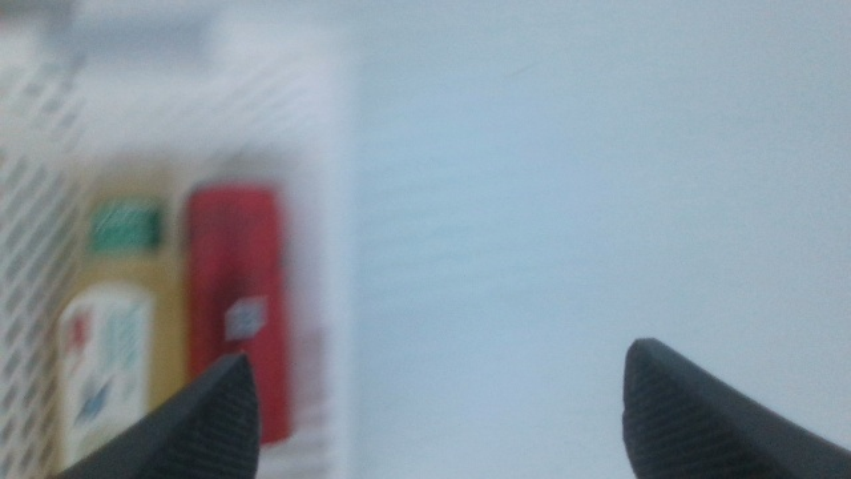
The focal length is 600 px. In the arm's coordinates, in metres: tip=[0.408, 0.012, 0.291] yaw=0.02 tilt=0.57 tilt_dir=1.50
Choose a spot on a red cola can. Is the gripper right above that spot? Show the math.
Red cola can: at (241, 306)
Where the gripper would land: (411, 372)
Gap right in the picture ≈ -0.090 m
Gap up in the picture ≈ 0.038 m
Picture right, in the arm's axes = (cos(yaw), sin(yaw)) = (cos(0.02), sin(0.02)) = (1.000, 0.020)
Picture up, in the arm's axes = (-sin(yaw), cos(yaw)) = (-0.020, 1.000)
Move = gap right × picture right + gap up × picture up = -0.090 × (1.000, 0.020) + 0.038 × (-0.020, 1.000) = (-0.091, 0.036) m
Goal = tip + move = (0.408, 0.012) + (-0.091, 0.036) = (0.317, 0.048) m
Distance to move = √((-0.091)² + 0.036²) = 0.098 m
Lined up (within 0.02 m)? 0.098 ≥ 0.02, so no
